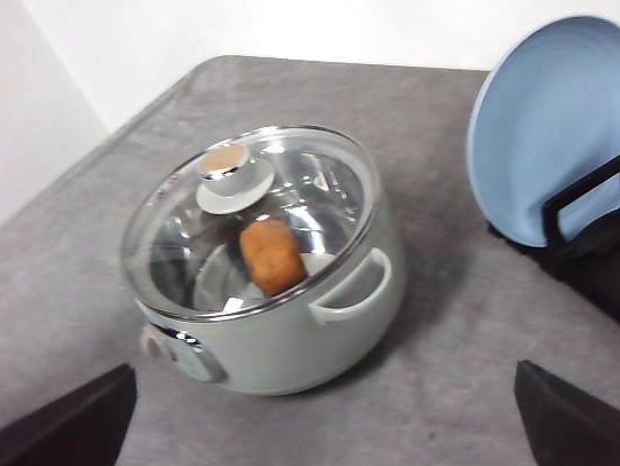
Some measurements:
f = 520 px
Camera distance of the steamer (mm)? Tell me briefly.
Answer: The steamer lies at roughly 413 millimetres from the camera.
the steamer, width
In mm, please. Tell me briefly.
Answer: The true width of the steamer is 223 millimetres.
